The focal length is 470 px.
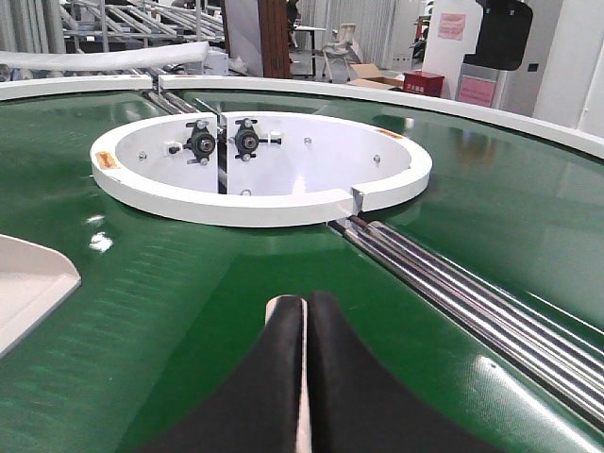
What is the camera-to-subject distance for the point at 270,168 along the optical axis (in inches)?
47.53

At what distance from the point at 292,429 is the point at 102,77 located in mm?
1594

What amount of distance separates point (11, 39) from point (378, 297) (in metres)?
2.372

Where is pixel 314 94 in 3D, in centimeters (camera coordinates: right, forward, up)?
(5.0, 171.8, 42.3)

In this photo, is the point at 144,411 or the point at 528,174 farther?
the point at 528,174

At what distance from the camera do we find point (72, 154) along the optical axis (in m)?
0.904

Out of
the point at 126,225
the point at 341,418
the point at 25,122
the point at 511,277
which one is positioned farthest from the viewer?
the point at 25,122

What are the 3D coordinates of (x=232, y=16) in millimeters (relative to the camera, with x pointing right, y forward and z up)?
(-332, 2277, 938)

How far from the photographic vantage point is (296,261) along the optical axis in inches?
23.42

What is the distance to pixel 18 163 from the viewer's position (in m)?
0.838

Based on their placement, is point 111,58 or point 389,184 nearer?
point 389,184

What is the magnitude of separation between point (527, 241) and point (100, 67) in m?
1.751

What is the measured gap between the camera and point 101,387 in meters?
0.390

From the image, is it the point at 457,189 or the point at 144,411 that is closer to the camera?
the point at 144,411

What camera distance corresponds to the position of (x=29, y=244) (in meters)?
0.512

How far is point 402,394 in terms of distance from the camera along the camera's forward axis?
75mm

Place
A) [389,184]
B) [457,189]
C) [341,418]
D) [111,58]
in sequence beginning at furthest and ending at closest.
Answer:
[111,58]
[457,189]
[389,184]
[341,418]

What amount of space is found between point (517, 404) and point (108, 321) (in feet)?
1.271

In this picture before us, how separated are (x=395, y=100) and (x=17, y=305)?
1.385 meters

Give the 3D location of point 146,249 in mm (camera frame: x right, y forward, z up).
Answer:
(-197, 596, -51)

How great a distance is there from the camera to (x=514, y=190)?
2.991 feet

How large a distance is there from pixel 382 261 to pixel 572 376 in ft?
0.802

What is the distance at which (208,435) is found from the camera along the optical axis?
6.2 cm
